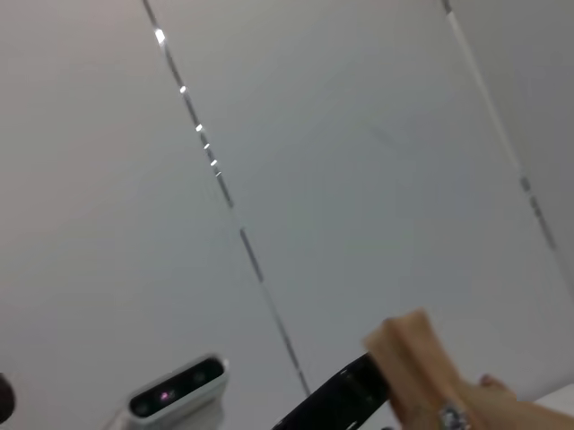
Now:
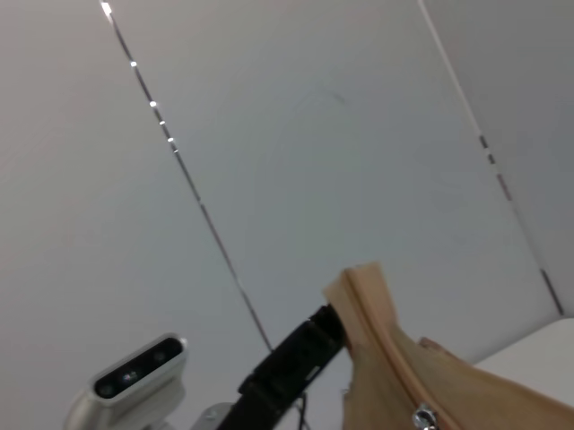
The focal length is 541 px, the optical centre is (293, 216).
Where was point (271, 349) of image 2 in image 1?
[301, 379]
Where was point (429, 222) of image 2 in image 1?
[465, 260]
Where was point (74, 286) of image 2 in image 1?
[110, 299]
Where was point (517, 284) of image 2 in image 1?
[553, 330]
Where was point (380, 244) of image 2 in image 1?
[415, 279]
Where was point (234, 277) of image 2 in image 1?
[266, 302]
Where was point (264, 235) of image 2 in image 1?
[298, 261]
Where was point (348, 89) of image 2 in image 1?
[390, 123]
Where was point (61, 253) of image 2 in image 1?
[100, 266]
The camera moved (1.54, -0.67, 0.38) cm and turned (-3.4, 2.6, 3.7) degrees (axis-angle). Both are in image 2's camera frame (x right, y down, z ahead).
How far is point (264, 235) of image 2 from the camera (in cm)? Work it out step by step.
Same point in image 1: (298, 261)
Lens distortion: small
With the camera's turn undone = (298, 261) rotated by (3.4, -2.6, -3.7) degrees = (275, 229)
Parallax in x = 275 - 264 = 11 px
Pixels from centre = 275 - 293 = -18 px
Depth = (focal length · move right - pixels from centre · move ahead) / parallax = (541 · 1.54 - (-18) · 0.38) / 11 = (833.14 - (-6.84)) / 11 = 839.98 / 11 = 76.4 cm
